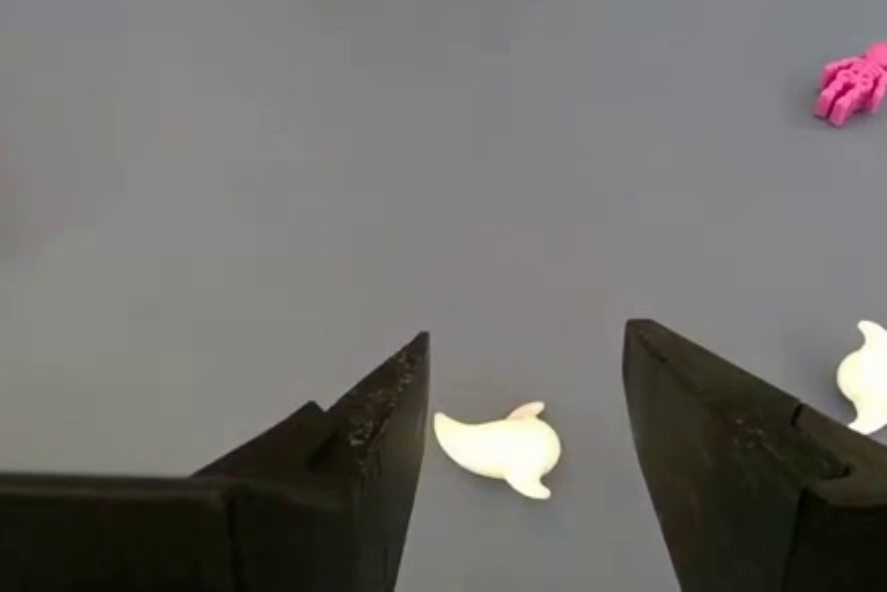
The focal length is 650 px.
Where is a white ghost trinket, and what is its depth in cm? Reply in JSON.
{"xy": [505, 449], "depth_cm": 14.9}
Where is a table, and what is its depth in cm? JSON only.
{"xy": [309, 156], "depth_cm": 21.9}
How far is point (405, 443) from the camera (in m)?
0.082
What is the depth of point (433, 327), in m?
0.179
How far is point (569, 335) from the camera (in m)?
0.175
